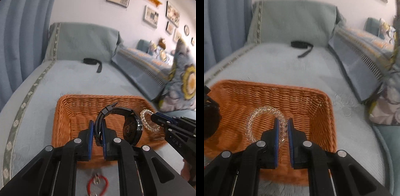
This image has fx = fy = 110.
Query: How far off is the spot at (363, 49) from whoever took this picture?
Result: About 42.6 cm.
Query: What distance is the spot at (259, 103) from the camera at?
Result: About 26.3 cm.
Query: What's the range from the camera to the spot at (310, 72)?
Result: About 48.4 cm.
